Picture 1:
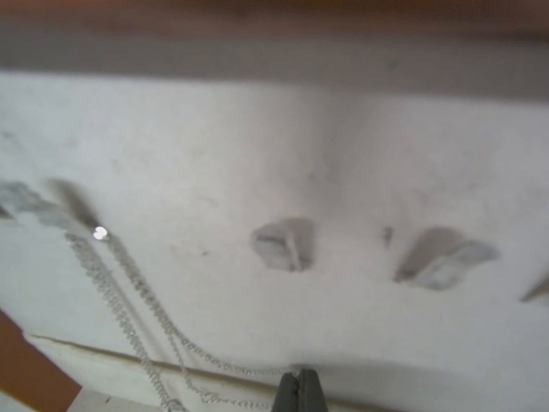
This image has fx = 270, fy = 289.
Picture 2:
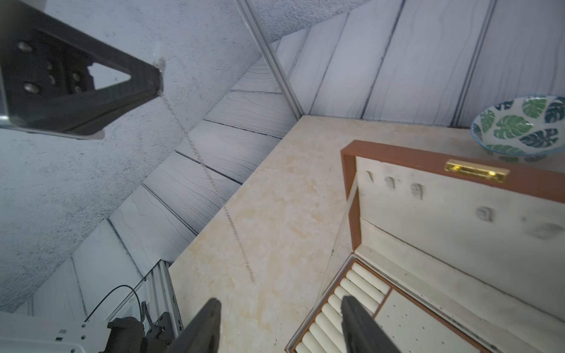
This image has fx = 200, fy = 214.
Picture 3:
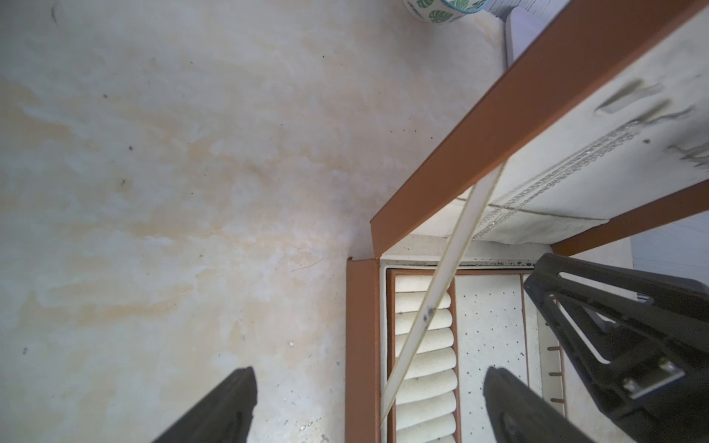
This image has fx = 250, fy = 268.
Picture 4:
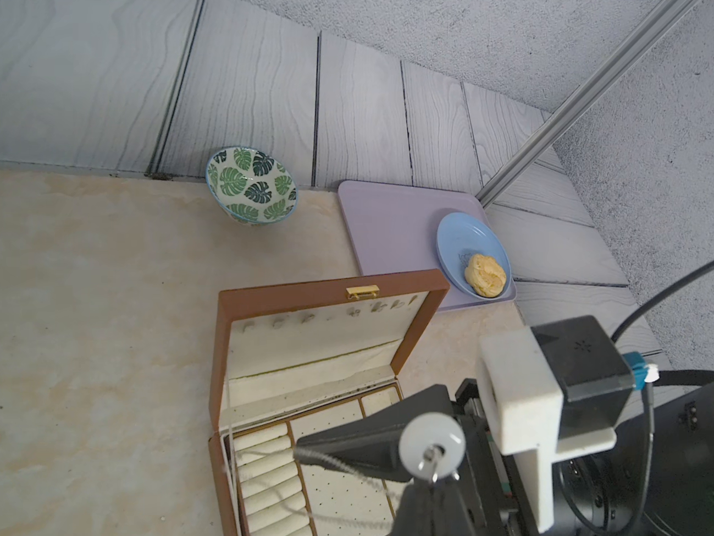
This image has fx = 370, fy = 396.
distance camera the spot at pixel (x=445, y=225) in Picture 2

19.1 cm

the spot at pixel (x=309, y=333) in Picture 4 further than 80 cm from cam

no

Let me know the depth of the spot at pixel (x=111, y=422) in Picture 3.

15.1 cm

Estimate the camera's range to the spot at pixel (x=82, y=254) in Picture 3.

15.3 cm

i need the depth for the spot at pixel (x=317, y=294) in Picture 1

6.3 cm

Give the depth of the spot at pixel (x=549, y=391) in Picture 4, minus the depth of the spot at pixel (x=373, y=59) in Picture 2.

-37.1 cm

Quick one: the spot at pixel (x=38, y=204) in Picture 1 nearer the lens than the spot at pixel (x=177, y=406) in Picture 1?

yes

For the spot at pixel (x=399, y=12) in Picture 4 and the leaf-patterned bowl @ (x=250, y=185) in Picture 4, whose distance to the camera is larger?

the leaf-patterned bowl @ (x=250, y=185) in Picture 4

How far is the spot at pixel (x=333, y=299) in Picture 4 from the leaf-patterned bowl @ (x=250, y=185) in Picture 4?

34.1 cm

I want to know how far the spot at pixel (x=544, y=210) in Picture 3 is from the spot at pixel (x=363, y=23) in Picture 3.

24.6 cm

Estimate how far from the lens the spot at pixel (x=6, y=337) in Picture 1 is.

11.8 cm

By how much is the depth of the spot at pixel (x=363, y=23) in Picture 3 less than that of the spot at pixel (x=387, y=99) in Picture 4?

33.5 cm

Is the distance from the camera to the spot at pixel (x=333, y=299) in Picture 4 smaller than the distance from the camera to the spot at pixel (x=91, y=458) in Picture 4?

yes

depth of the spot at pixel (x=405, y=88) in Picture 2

45.5 cm

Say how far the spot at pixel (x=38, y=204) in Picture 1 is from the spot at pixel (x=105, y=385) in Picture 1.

11.4 cm

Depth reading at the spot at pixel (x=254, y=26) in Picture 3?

21.2 cm

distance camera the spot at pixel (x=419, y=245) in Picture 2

23.0 cm

